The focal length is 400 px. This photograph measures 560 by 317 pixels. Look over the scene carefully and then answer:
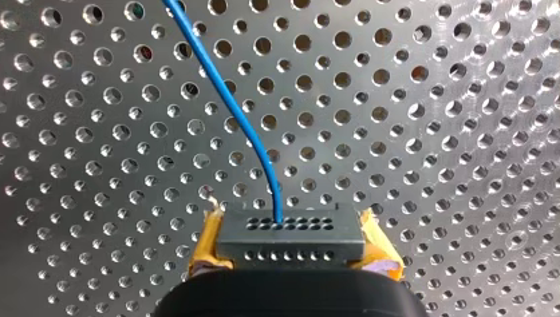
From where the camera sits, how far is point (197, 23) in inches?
7.87

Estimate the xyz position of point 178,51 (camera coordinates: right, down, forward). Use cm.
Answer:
(-5.2, -5.5, 20.8)

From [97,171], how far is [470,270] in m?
0.24

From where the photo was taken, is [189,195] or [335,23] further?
[189,195]

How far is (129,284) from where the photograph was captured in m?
0.26

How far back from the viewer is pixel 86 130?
224mm

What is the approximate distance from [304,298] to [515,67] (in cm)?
19.7

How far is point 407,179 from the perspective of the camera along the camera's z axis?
0.24 m

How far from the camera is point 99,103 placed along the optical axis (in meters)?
0.21

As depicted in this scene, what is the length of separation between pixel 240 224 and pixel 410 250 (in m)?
0.18

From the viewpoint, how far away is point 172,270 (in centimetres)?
25.8

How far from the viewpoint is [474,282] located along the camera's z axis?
26.9 cm

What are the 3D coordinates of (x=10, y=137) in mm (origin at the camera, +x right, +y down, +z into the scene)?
(-147, -12, 221)

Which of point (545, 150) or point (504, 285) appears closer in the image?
point (545, 150)

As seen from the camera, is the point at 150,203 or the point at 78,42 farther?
the point at 150,203

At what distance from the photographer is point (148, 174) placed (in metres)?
0.23

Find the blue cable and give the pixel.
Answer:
(255, 138)

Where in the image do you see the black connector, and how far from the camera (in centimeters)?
[291,234], 10.9 centimeters

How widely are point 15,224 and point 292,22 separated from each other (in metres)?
0.20
